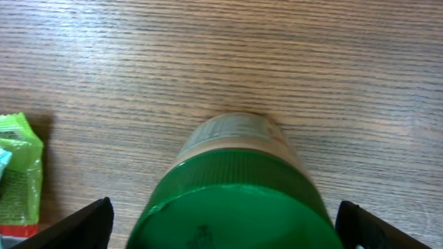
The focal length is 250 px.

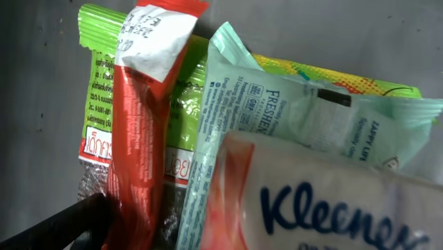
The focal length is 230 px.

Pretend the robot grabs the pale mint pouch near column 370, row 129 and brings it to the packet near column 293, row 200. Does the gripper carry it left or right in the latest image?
Left.
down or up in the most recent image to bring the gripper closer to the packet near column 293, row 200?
Up.
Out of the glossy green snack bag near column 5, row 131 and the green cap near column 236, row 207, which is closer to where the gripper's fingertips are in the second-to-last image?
The green cap.
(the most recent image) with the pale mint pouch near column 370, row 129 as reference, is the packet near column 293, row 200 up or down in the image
Down.
